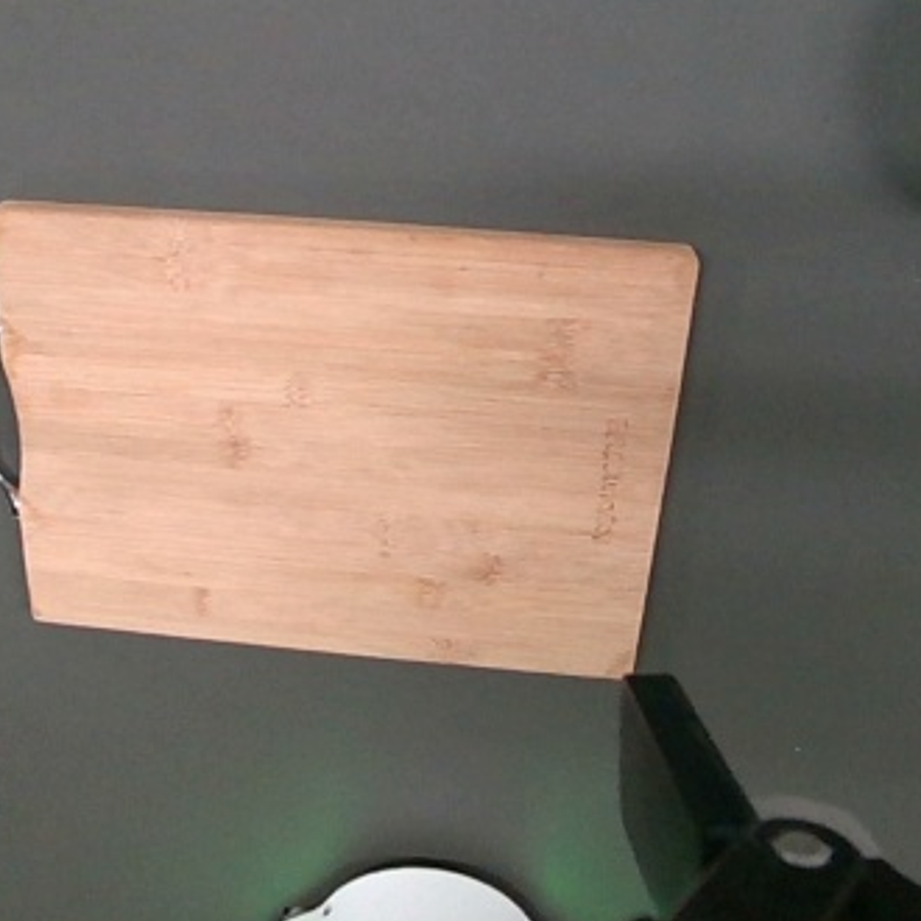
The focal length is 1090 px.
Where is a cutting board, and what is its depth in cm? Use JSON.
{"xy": [372, 439], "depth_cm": 53.4}
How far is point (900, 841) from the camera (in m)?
0.61
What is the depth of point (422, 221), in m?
0.50
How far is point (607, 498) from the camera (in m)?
0.53
